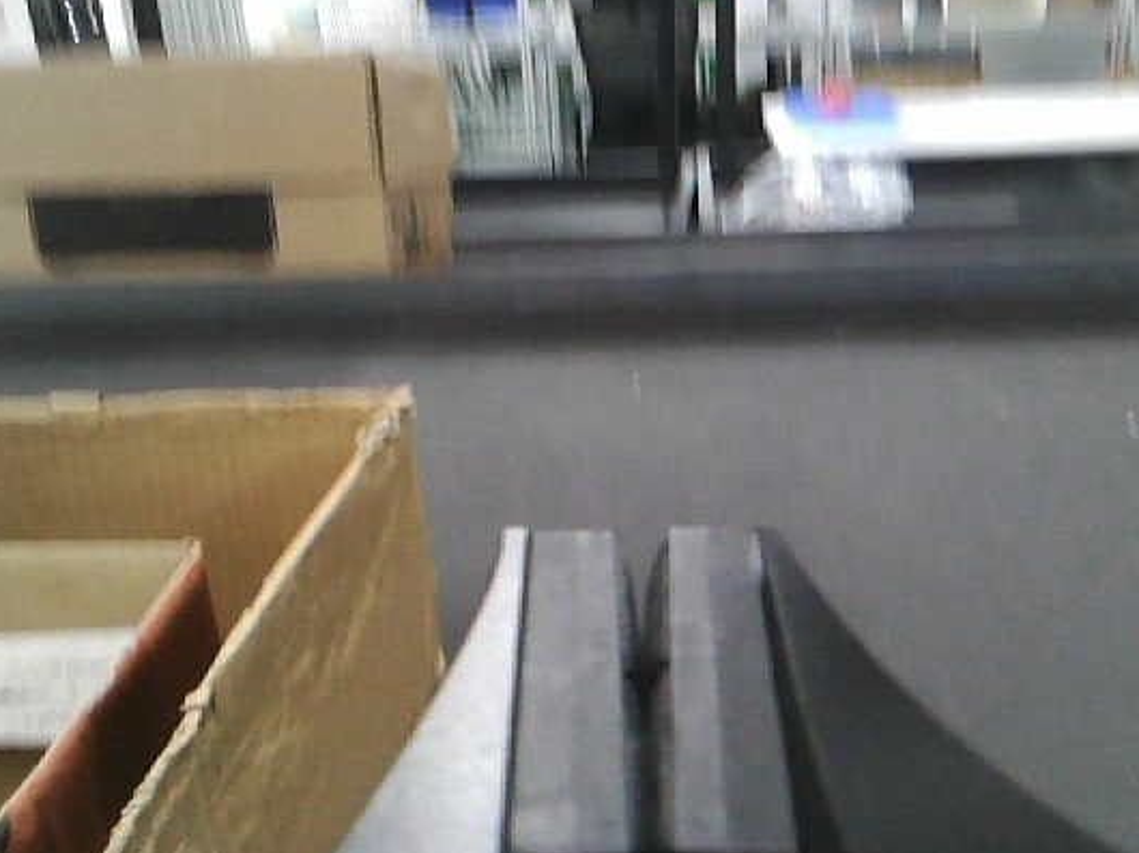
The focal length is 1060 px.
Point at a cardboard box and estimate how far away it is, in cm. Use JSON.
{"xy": [183, 168], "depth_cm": 96.8}
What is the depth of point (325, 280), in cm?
99.8
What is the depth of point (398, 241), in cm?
103.1
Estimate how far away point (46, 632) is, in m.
0.401
